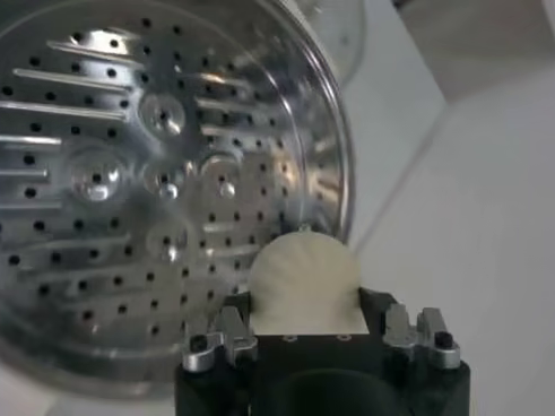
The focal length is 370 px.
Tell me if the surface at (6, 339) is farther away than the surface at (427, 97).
No.
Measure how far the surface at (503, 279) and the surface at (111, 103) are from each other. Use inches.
18.0 in.
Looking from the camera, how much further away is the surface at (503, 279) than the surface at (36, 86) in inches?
6.6 in.
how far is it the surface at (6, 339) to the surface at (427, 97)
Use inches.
28.8 in.
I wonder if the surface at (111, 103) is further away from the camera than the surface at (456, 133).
No.
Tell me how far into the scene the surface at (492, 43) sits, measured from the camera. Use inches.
32.1 in.
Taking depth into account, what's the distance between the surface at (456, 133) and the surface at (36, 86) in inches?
25.6 in.
